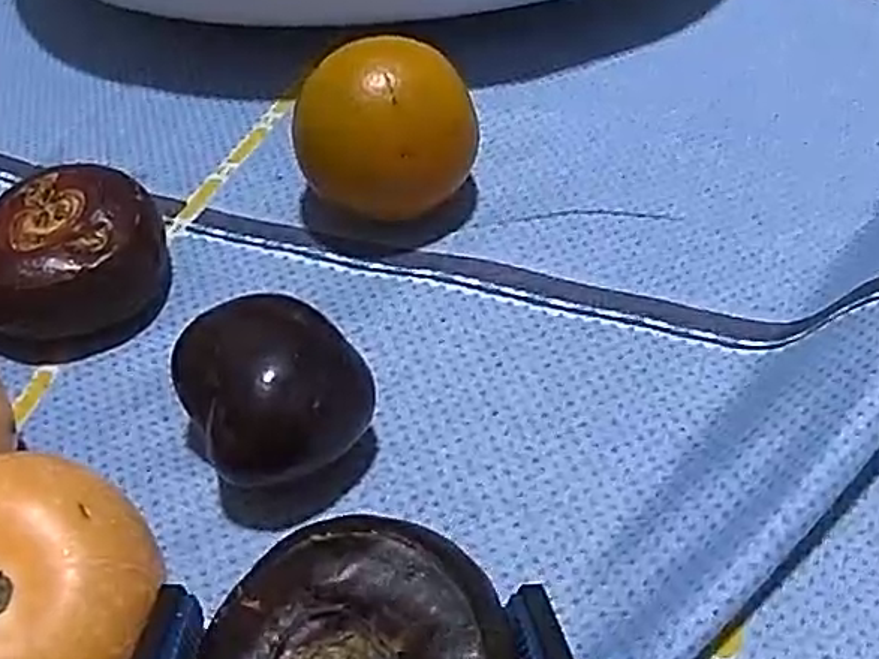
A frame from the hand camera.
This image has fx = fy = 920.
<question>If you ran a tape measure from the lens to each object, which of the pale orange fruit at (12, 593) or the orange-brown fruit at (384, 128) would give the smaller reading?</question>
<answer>The pale orange fruit</answer>
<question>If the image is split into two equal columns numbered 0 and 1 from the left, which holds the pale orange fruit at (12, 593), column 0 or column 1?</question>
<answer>Column 0</answer>
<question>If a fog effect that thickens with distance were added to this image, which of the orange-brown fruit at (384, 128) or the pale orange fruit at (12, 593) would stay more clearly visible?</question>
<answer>The pale orange fruit</answer>
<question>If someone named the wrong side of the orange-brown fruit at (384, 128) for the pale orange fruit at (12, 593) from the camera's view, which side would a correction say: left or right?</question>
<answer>Left</answer>
